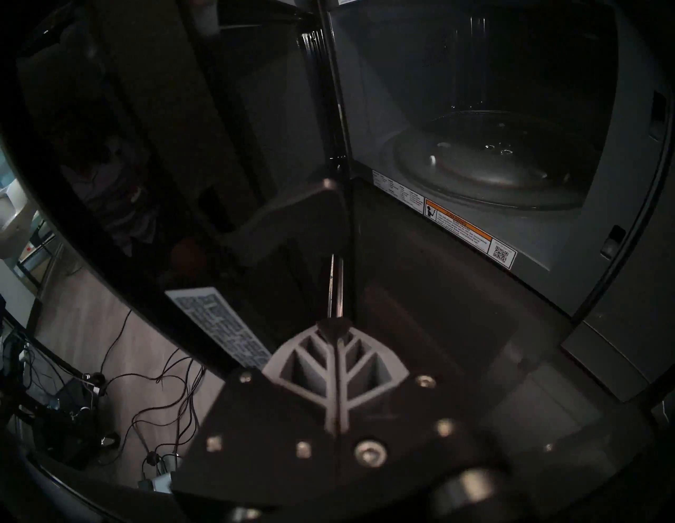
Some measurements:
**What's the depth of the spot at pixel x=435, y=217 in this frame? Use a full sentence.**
Along the camera's viewing axis, the spot at pixel x=435, y=217 is 0.333 m out.

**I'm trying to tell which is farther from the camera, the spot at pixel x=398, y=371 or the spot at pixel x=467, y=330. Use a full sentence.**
Of the pair the spot at pixel x=398, y=371 and the spot at pixel x=467, y=330, the one farther out is the spot at pixel x=467, y=330.

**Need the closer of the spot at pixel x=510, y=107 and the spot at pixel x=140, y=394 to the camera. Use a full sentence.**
Between the spot at pixel x=510, y=107 and the spot at pixel x=140, y=394, the one closer to the camera is the spot at pixel x=510, y=107.

